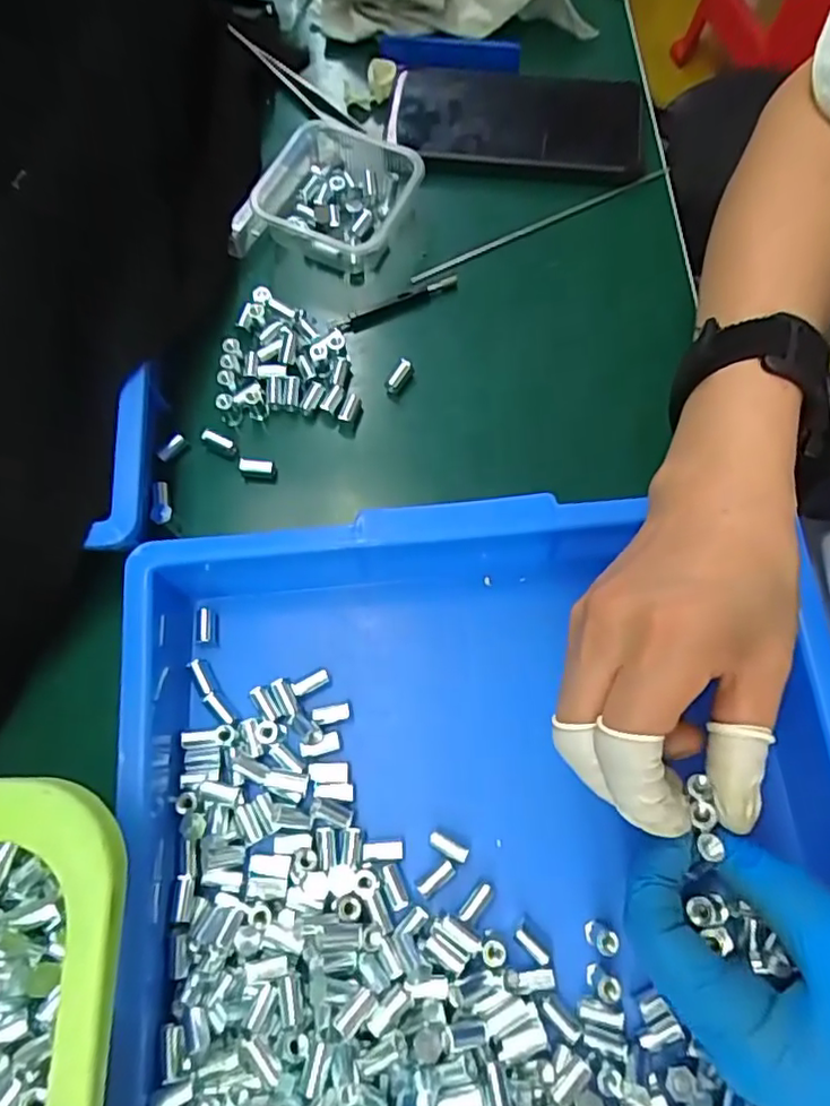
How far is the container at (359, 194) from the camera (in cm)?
39.3
